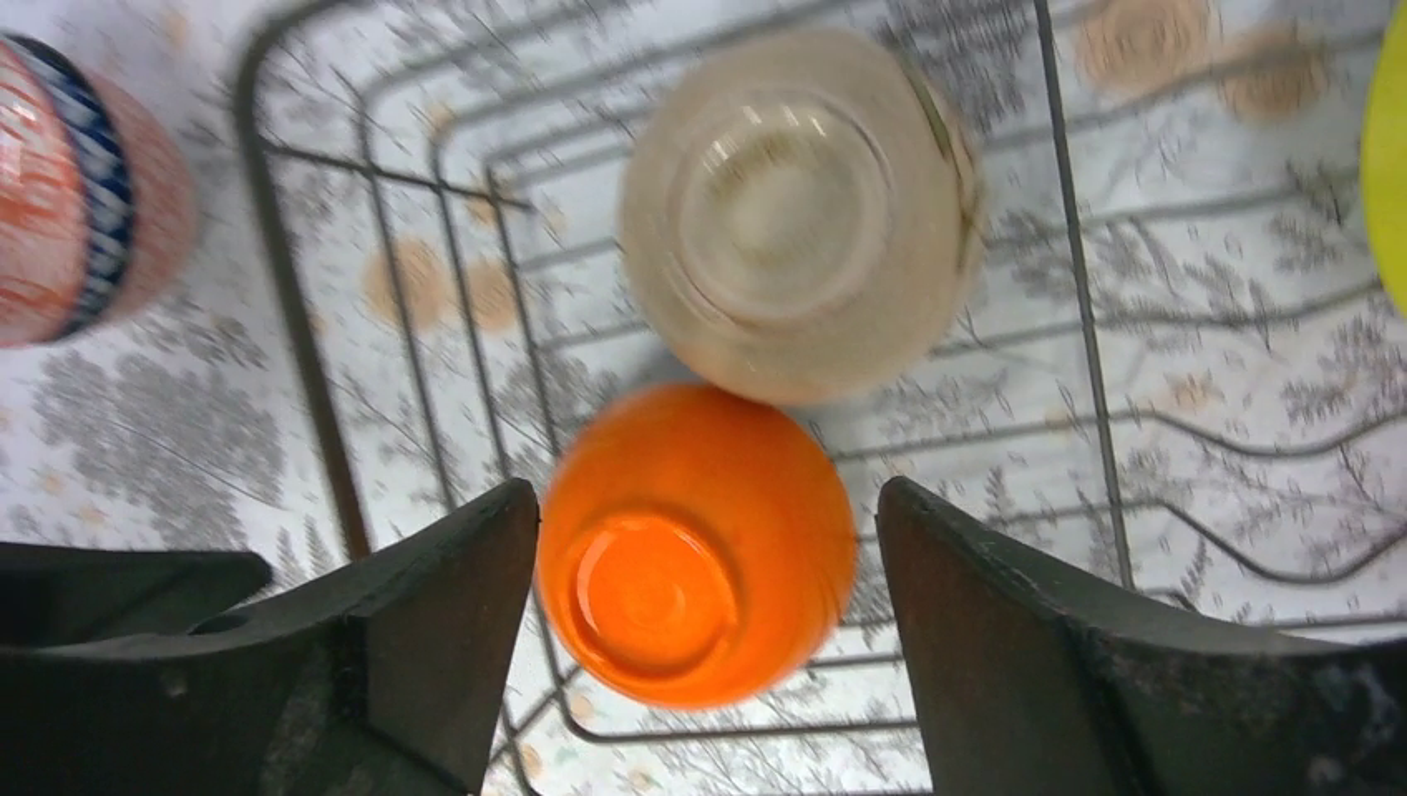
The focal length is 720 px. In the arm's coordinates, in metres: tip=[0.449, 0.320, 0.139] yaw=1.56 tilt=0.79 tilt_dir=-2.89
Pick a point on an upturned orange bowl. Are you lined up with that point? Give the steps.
Upturned orange bowl: pixel (687, 548)
Where the gripper would land if lowered vertically: (780, 426)
Error right in the image ≈ -0.020 m
Error up in the image ≈ -0.029 m
Image right, in the arm's axes = (cos(yaw), sin(yaw)) = (cos(1.56), sin(1.56)) = (0.011, 1.000)
Image up, in the arm's axes = (-sin(yaw), cos(yaw)) = (-1.000, 0.011)
Move = error right × image right + error up × image up = -0.020 × (0.011, 1.000) + (-0.029) × (-1.000, 0.011) = (0.029, -0.020) m
New position = tip + move = (0.449, 0.320) + (0.029, -0.020) = (0.478, 0.300) m
Length of the move = √(0.029² + (-0.020)²) = 0.035 m
Lined up (within 0.02 m)? 0.035 ≥ 0.02, so no
